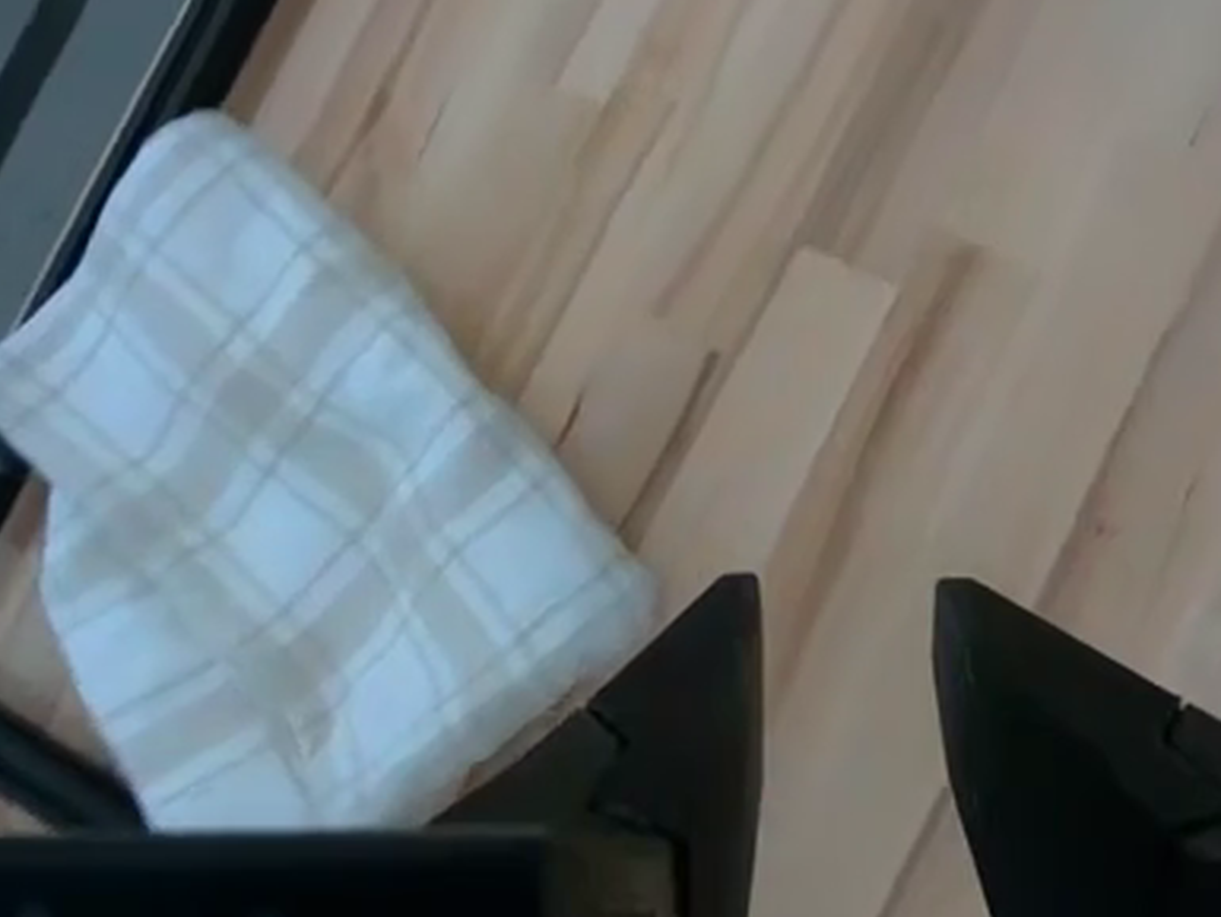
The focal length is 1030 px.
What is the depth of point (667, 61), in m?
0.405
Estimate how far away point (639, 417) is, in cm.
39.1
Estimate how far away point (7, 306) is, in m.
1.412
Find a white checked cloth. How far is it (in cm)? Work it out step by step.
Location: (344, 585)
Opposite edges: (70, 662), (452, 348)
Size in pixels = √((452 - 70)² + (662 - 348)²) = 494 px
Physical size ≈ 18.2 cm
Depth = focal length × physical size / size in pixels = 1030 × 18.2 / 494 = 37.9 cm
